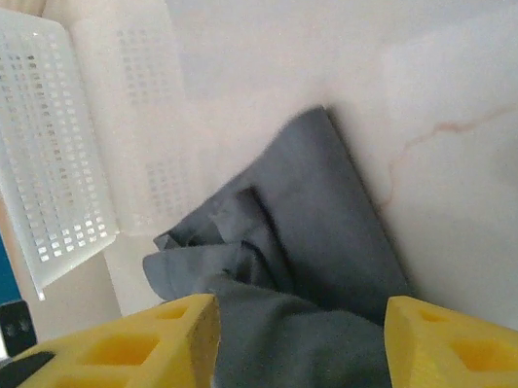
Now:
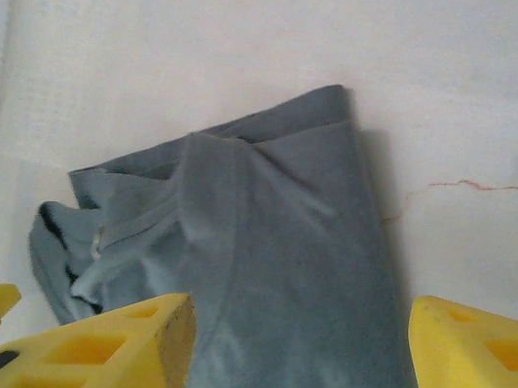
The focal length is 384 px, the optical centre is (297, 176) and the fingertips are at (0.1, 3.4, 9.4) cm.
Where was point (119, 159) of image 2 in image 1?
[185, 220]
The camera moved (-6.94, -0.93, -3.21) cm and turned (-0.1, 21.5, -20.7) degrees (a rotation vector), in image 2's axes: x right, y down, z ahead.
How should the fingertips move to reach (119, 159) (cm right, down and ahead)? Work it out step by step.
In image 1: (185, 220)
Lens distortion: small
Without the rotation = (185, 220) rotated by (0.1, -21.5, 20.7) degrees = (-8, 147)
Parallax in x = -8 − 119 = -127 px
Pixels from centre = -8 − 297 = -305 px
Depth = (focal length × move right − pixels from centre × move ahead) / parallax = (384 × (-6.94) − (-305) × (-3.21)) / (-127) = (-2664.96 − 979.05) / (-127) = -3644.01 / (-127) = 28.7 cm
Right of the camera = (x − centre x) × depth / focal length = (119 − 297) × 28.7 / 384 = -13.3 cm
Down from the camera = (y − centre y) × depth / focal length = (159 − 176) × 28.7 / 384 = -1.3 cm
Offset = (right, down, depth) − fingertips = (-13.3, -1.3, 28.7) − (0.1, 3.4, 9.4) = (-13.4, -4.7, 19.3) cm
If I closed now, would that point be between the fingertips? no
